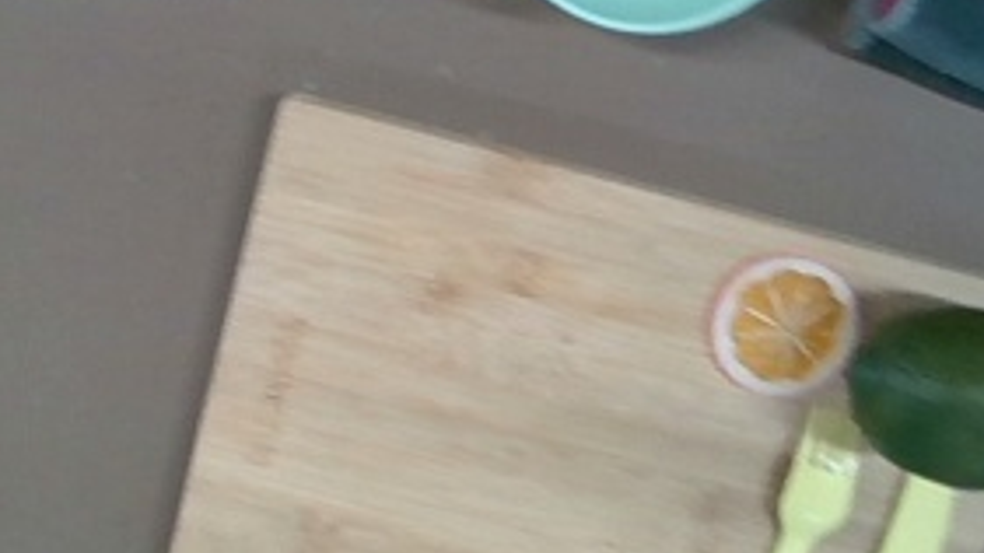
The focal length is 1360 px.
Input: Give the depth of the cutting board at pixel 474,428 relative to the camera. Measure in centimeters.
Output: Around 55.3 centimeters.
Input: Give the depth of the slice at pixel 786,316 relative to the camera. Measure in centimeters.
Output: Around 52.9 centimeters.
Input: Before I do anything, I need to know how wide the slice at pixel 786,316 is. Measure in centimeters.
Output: It measures about 5.5 centimeters.
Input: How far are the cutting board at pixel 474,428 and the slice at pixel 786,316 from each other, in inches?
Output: Close to 5.2 inches.
